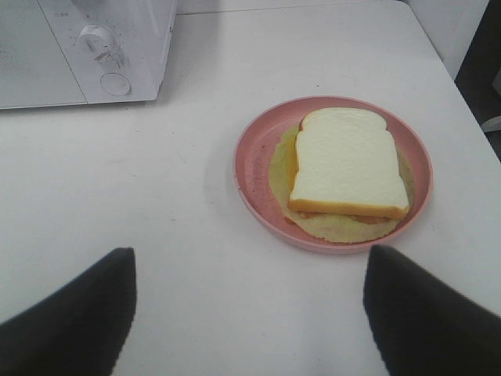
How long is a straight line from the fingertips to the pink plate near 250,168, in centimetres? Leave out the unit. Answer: 32.2
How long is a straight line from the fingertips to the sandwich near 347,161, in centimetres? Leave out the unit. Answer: 28.8
